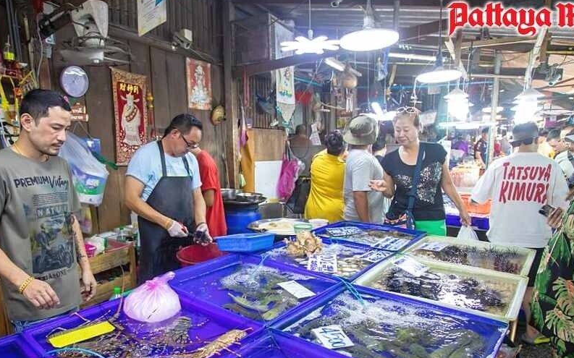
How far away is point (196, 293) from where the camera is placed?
1.87 m

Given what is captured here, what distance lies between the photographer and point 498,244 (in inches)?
104

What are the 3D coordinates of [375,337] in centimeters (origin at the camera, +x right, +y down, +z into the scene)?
(38, 68, 146)

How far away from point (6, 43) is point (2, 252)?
2236 mm

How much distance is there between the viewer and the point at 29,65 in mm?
3473

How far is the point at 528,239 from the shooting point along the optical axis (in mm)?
3458

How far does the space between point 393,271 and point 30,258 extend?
7.18 ft

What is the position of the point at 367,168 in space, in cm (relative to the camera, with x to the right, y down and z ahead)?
(86, -11, 364)

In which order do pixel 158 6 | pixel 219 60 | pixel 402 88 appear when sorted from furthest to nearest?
pixel 402 88 > pixel 219 60 > pixel 158 6

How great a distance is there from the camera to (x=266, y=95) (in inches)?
296

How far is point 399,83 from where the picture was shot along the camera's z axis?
1226 cm

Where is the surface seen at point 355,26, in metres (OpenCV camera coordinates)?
(1.43, -3.14, 7.10)

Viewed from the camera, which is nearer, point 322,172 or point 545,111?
point 322,172

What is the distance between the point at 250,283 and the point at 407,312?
2.89 feet

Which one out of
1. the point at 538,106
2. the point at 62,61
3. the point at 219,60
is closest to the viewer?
the point at 62,61

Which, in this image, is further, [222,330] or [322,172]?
[322,172]

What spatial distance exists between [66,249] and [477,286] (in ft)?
8.36

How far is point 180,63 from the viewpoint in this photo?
544cm

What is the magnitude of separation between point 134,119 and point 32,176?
2.73m

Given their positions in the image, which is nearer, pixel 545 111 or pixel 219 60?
pixel 219 60

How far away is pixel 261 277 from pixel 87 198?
248 cm

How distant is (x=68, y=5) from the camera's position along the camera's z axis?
3264mm

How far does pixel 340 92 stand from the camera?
9.78 meters
